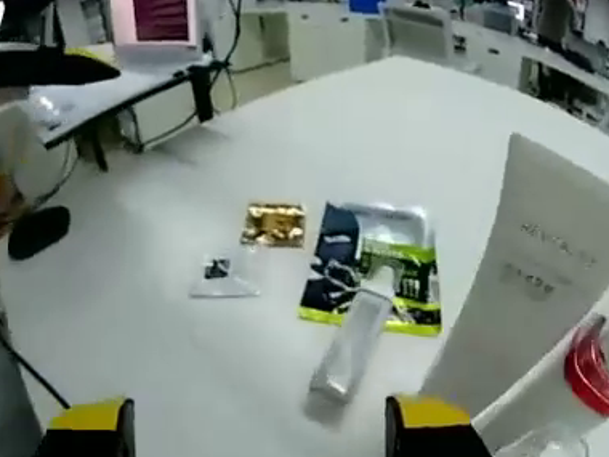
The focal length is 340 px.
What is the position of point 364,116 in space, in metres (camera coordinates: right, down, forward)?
(0.110, -0.200, 0.578)

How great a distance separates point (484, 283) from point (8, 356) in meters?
0.378

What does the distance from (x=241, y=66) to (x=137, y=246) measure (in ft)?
11.657

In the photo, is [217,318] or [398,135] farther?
[398,135]

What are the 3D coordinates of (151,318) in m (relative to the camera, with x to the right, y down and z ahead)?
(-0.130, 0.076, 0.262)

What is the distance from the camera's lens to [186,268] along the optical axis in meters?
0.307

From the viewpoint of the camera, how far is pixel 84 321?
25.5 centimetres

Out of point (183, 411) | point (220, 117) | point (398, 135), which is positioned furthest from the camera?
point (220, 117)

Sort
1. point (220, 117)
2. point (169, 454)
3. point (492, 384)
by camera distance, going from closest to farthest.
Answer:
1. point (492, 384)
2. point (169, 454)
3. point (220, 117)

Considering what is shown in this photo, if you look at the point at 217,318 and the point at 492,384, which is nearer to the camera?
the point at 492,384

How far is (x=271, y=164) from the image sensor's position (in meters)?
0.452

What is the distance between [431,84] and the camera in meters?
0.757

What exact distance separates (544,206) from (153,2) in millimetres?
581

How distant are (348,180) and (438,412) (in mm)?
352

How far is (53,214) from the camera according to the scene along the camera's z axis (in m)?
0.366

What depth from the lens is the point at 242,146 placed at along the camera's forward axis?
1.627 ft

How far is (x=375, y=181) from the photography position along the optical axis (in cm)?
41.4

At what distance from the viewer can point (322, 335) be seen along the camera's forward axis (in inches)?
9.95

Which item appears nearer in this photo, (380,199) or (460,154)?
(380,199)

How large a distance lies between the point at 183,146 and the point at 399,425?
1.698 ft

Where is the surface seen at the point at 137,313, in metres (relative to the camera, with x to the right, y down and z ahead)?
(-0.146, 0.074, 0.266)

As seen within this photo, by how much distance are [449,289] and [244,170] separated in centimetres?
29.2

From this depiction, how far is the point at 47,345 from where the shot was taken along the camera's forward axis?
231 millimetres
